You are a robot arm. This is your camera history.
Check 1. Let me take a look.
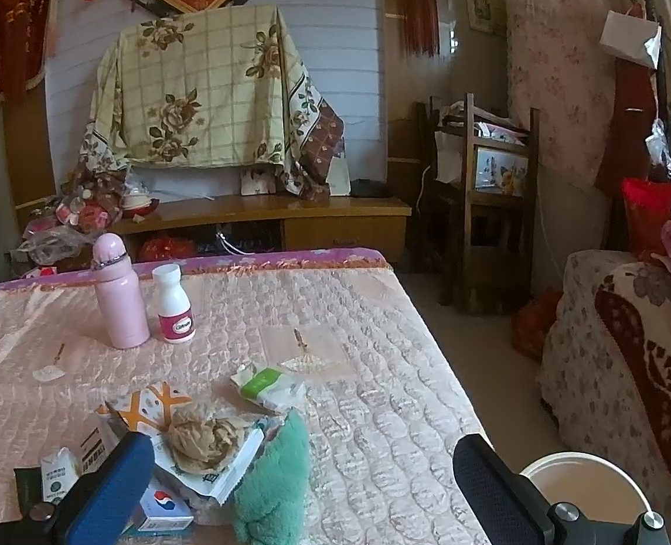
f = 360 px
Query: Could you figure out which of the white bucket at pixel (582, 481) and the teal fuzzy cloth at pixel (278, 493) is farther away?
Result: white bucket
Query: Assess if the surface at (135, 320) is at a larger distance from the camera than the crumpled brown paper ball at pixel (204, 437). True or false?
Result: True.
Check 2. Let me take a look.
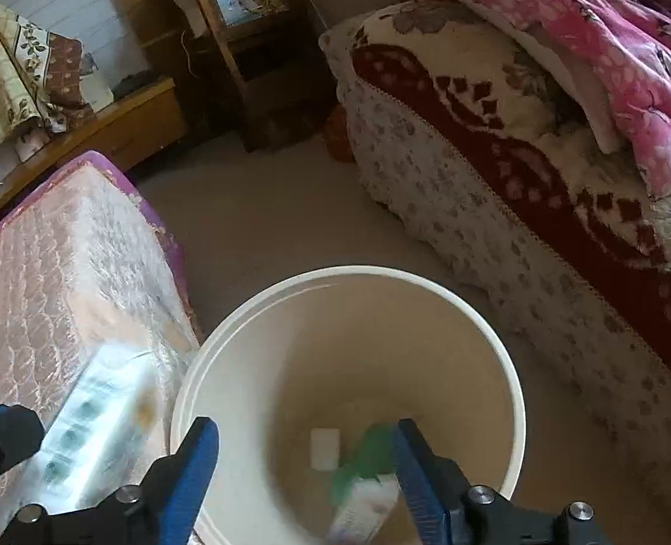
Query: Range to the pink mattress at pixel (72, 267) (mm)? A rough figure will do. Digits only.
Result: 275
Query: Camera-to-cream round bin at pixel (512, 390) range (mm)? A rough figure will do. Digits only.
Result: 215
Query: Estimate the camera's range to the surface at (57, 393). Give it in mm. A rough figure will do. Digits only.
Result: 175
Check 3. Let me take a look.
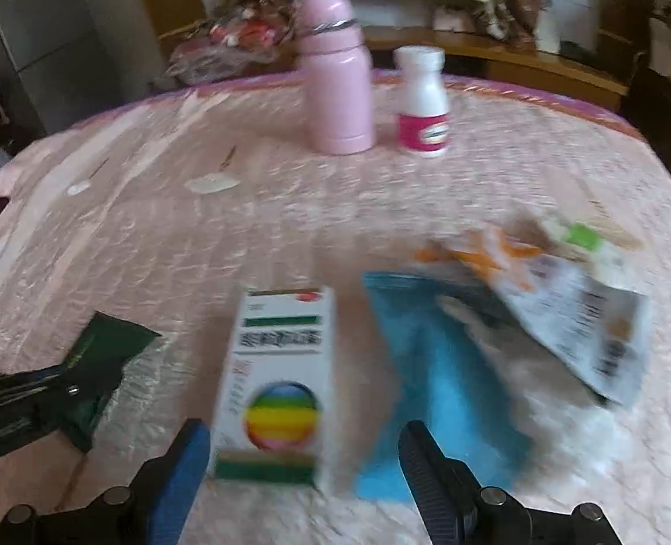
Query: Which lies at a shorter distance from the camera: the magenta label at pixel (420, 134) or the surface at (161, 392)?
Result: surface at (161, 392)
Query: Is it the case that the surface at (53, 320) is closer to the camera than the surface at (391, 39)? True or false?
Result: True.
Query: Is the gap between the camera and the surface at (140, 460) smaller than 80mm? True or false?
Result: False.
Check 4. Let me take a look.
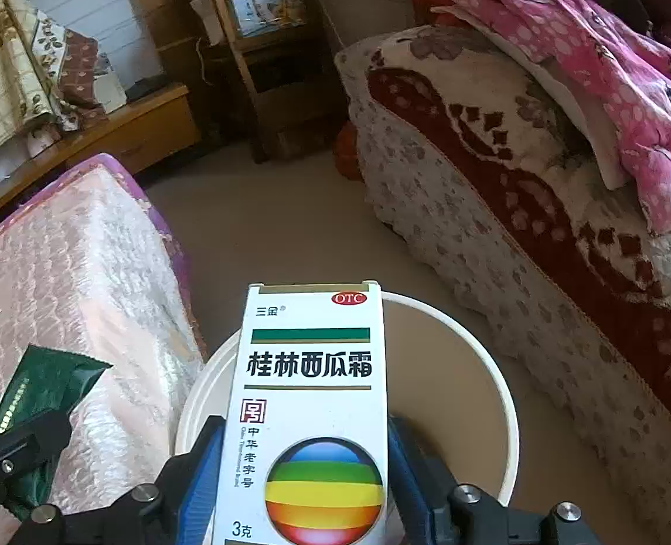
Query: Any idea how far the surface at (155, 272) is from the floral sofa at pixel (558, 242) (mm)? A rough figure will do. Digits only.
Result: 522
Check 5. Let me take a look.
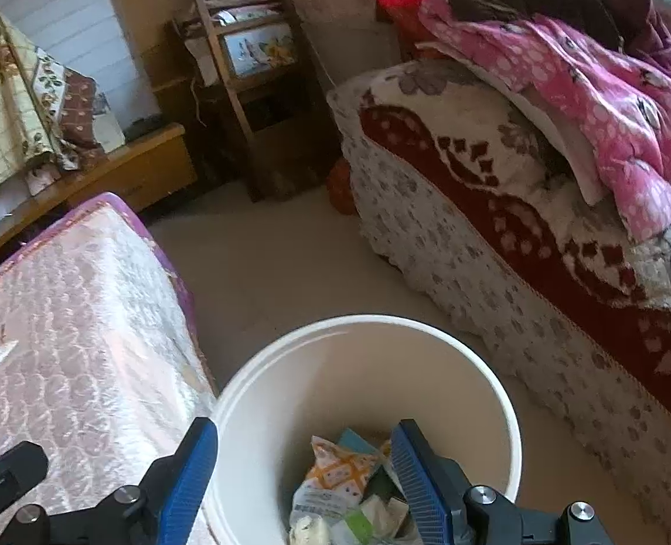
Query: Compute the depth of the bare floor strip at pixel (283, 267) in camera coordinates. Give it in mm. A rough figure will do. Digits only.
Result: 1044
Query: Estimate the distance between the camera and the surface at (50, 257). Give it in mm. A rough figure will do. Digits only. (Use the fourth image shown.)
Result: 324
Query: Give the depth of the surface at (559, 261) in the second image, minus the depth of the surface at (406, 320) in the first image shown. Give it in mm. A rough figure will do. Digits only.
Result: -152
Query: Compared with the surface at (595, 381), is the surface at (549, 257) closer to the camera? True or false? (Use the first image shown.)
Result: False.
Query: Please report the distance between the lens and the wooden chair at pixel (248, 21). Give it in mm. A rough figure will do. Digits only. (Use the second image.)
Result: 1020
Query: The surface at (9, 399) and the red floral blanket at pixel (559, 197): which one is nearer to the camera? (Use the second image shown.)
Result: surface at (9, 399)
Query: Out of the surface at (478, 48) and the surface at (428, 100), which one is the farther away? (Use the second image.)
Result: surface at (428, 100)
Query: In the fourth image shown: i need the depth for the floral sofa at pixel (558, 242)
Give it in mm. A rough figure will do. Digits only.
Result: 356
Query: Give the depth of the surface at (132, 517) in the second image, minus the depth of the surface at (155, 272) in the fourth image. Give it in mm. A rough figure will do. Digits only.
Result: -411
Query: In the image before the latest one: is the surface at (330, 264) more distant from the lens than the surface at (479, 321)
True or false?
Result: True.
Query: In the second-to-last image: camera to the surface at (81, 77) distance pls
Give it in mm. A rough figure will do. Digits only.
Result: 991
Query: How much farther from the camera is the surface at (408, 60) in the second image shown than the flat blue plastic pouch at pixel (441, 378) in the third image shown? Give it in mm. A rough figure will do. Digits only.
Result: 314
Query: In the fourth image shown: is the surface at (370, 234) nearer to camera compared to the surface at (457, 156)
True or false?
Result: False.
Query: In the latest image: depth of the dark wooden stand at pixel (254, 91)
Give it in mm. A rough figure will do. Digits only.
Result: 1203
